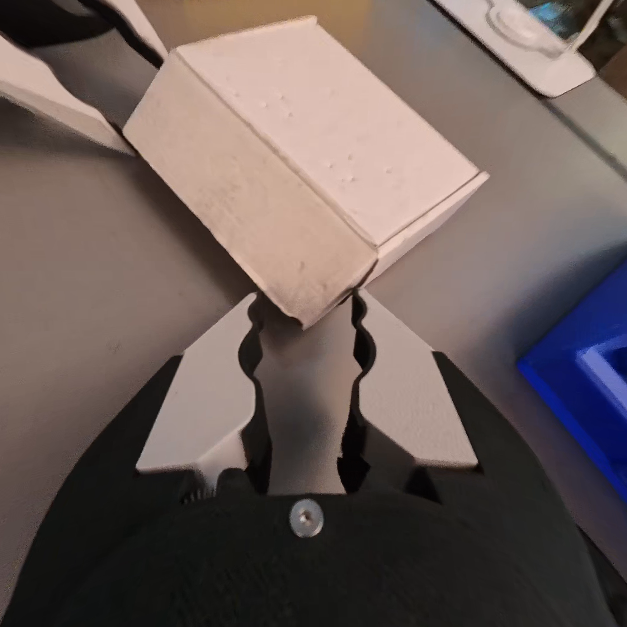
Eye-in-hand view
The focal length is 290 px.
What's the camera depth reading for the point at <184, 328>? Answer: 0.151 metres
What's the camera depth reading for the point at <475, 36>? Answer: 0.370 metres
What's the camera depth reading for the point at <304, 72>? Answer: 0.166 metres
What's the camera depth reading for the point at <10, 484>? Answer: 0.112 metres
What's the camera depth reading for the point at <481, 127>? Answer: 0.297 metres
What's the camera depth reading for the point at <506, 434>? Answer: 0.068 metres
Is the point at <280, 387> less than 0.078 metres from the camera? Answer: No
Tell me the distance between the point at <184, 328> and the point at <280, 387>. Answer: 0.059 metres
